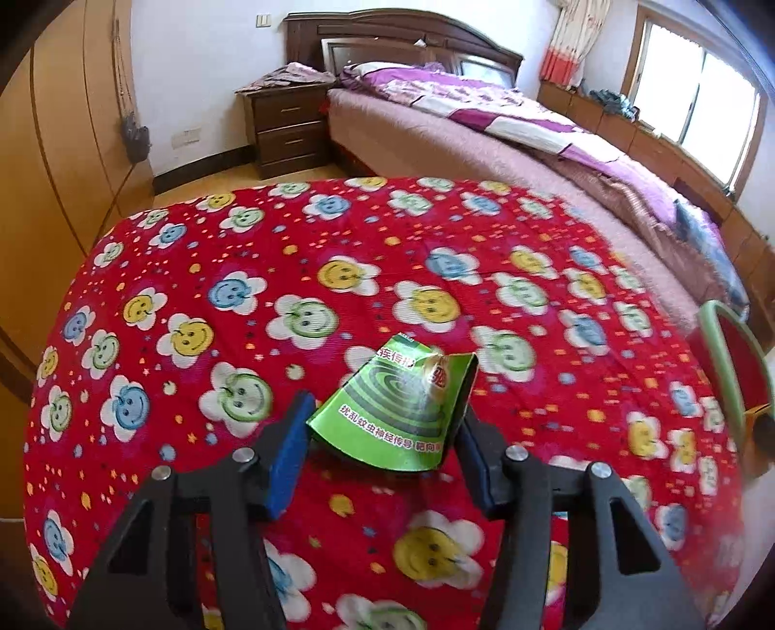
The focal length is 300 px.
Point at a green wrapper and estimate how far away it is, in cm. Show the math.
Location: (405, 410)
Endpoints: (341, 387), (460, 421)
Size in pixels = √((460 − 341)² + (421 − 387)²) = 124 px
Physical size ≈ 4.6 cm
Distance from the camera = focal length × physical size / size in pixels = 300 × 4.6 / 124 = 11.1 cm
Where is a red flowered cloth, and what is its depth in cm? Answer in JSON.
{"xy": [291, 290], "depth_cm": 17.3}
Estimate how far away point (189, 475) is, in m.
0.064
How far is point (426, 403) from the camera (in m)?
0.103
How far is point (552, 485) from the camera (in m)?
0.064
